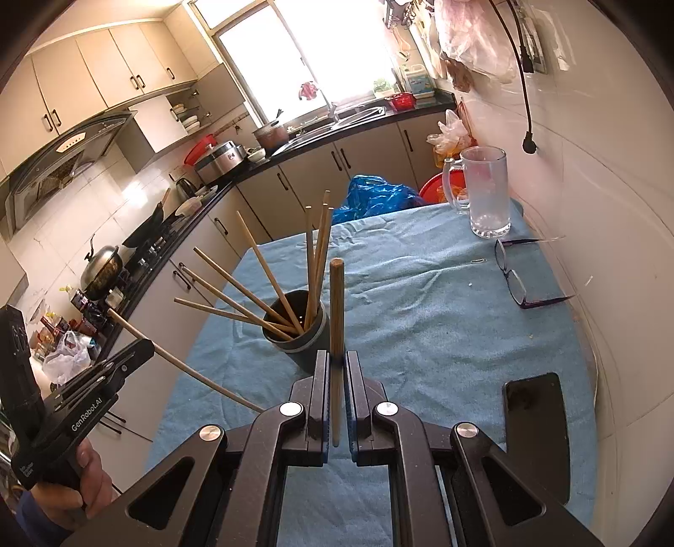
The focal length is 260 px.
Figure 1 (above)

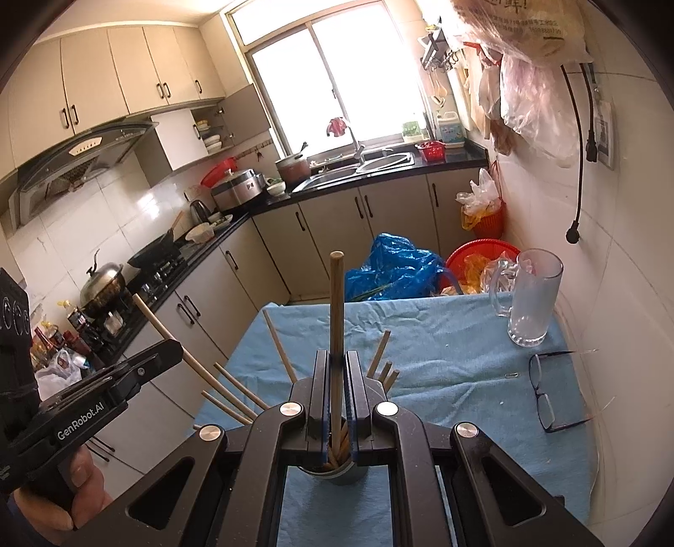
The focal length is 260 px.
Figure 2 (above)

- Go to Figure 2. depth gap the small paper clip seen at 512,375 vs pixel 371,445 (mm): 254
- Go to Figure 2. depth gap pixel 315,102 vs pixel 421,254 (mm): 752
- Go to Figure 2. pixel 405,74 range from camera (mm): 1231
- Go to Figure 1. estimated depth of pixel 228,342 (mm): 481
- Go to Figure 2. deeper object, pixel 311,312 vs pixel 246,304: pixel 246,304
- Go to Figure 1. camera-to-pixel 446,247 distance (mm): 423
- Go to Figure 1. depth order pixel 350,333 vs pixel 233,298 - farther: pixel 233,298
